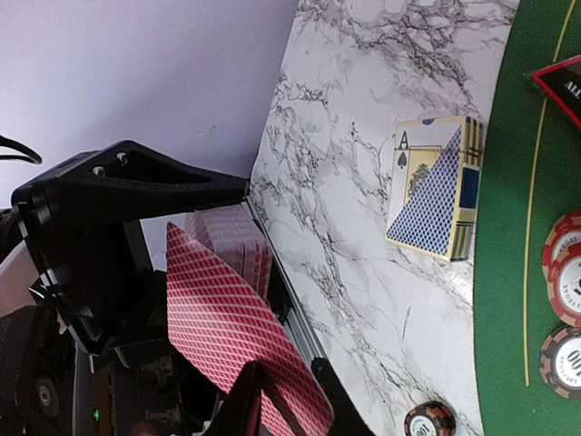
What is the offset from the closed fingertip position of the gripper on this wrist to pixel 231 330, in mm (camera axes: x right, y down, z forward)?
(-18, -15, 1)

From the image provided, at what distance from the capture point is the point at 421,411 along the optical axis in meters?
0.180

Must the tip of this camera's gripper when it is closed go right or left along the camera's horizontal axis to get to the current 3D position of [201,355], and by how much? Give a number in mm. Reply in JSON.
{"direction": "left", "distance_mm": 32}

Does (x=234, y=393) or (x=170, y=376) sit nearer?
(x=234, y=393)

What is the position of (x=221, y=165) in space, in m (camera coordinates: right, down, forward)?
(-0.123, -0.101, 0.619)

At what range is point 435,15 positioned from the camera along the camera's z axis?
0.638ft

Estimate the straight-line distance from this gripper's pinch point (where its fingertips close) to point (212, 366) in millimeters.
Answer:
31

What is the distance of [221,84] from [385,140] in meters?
0.365

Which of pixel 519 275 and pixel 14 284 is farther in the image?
pixel 519 275

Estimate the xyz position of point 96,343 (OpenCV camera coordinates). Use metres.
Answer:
(-0.103, 0.070, 0.142)

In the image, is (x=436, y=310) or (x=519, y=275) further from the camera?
(x=436, y=310)

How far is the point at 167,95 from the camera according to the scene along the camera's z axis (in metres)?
0.496

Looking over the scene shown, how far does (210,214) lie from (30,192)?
0.258 ft

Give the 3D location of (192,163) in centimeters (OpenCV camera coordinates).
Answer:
(-17.8, -10.2, 59.5)

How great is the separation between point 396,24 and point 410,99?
0.080 m

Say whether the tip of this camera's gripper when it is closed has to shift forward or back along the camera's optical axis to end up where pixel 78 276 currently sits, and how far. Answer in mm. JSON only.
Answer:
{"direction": "forward", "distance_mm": 22}

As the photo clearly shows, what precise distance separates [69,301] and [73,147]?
19.65 inches

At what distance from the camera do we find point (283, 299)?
0.430m

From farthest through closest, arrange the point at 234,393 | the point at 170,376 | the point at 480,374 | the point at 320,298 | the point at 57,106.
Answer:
the point at 170,376 > the point at 57,106 > the point at 320,298 > the point at 480,374 > the point at 234,393

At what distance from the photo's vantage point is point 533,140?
134mm

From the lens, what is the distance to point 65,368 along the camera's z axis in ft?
0.296

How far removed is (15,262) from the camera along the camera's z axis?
0.101 metres

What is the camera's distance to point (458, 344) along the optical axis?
0.576 feet

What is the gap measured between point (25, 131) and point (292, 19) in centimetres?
52.8

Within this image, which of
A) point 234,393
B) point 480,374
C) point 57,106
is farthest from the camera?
point 57,106

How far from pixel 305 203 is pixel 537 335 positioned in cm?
29.9

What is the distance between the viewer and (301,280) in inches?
15.25
